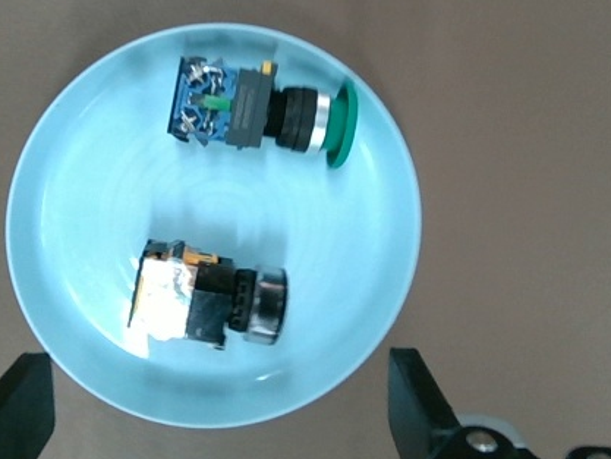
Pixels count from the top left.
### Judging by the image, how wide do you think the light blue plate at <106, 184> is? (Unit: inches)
7.3 inches

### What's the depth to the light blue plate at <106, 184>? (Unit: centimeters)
26.0 centimeters

